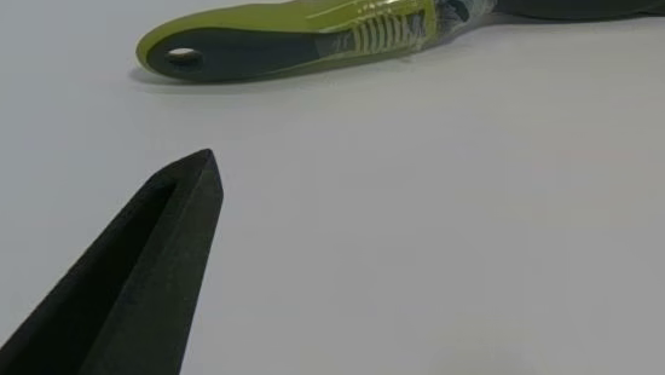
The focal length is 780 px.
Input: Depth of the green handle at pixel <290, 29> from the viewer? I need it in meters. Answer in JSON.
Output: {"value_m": 0.309}
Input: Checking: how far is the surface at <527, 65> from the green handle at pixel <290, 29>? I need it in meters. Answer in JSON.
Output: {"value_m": 0.098}
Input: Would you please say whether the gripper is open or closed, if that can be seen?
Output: Can't tell from this view.
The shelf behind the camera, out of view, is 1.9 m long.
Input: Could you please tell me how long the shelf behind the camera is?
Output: 1.9 m
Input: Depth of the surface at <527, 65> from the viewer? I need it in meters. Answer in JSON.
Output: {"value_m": 0.319}
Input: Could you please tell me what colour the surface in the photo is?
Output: The surface is a pale greyish white.
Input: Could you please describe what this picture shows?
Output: A dark, pointed gripper finger reaches in from the lower left over a pale surface, with a green and dark grey handle lying near the top.
